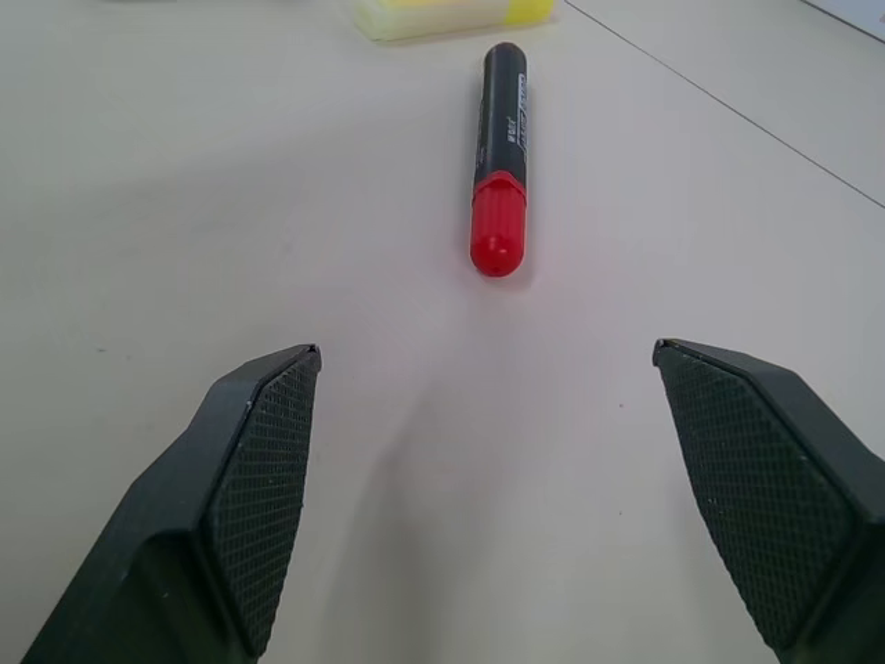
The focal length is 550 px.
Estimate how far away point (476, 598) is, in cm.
11.3
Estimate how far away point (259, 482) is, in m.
0.070
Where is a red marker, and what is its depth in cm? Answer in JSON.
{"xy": [499, 179], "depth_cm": 17.4}
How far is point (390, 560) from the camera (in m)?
0.113
